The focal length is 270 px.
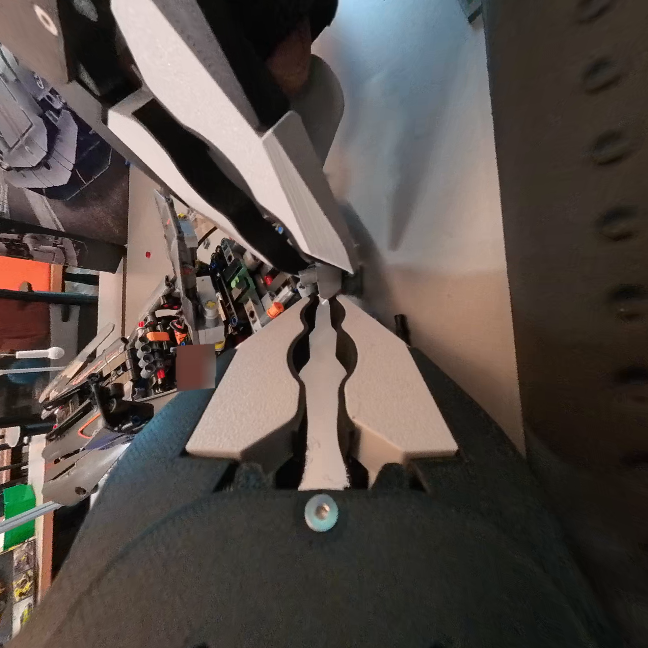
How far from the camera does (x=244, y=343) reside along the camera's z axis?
0.097 m

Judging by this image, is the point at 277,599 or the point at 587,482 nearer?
the point at 277,599

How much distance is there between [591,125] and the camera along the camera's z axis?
0.080 metres

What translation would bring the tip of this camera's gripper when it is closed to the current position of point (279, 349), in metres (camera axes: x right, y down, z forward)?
(-0.015, 0.024, -0.058)

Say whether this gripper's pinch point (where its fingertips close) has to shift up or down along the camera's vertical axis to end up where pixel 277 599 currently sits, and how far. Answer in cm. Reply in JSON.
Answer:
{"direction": "down", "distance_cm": 5.6}

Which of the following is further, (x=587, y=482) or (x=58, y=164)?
(x=58, y=164)

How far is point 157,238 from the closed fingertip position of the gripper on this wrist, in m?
0.314

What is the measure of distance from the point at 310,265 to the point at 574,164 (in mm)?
102

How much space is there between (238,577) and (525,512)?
53 mm

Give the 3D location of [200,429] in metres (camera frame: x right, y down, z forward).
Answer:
(-0.031, 0.026, 0.068)

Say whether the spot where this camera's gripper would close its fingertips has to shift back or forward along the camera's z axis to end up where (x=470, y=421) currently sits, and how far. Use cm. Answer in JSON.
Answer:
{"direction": "back", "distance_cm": 8.2}

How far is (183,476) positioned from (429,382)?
68mm

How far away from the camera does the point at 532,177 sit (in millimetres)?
92

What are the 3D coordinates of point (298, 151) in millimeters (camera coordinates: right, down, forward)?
(-8, -53, 84)

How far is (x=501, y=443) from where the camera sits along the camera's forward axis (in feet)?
0.212

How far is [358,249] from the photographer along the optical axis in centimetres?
15.5

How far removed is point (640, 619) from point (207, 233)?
0.784ft

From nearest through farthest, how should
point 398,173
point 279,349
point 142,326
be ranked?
point 279,349, point 398,173, point 142,326

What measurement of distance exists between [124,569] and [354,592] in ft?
0.118

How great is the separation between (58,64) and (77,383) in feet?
0.682

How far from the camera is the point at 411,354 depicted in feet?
0.300

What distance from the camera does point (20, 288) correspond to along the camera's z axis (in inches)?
41.92

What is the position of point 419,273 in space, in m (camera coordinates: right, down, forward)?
(0.046, -0.024, 0.132)

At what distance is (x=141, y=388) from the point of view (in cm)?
19.8

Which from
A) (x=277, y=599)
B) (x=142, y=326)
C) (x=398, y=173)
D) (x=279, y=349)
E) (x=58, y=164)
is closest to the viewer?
(x=277, y=599)

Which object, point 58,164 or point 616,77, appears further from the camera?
point 58,164

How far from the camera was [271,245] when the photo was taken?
0.132 m
